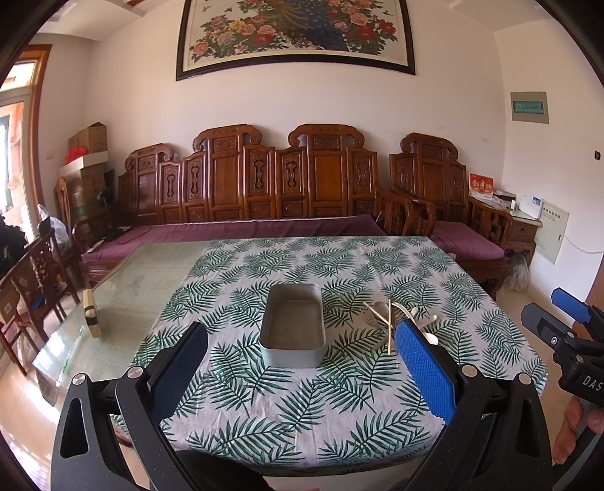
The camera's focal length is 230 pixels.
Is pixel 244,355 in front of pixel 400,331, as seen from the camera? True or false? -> False
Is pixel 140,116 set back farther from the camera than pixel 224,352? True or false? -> True
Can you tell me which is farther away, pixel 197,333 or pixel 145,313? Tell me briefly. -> I'd go with pixel 145,313.
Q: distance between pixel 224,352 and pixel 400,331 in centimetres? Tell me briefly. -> Close to 41.8 centimeters.
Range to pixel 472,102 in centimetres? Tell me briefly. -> It's about 123.4 centimeters away.
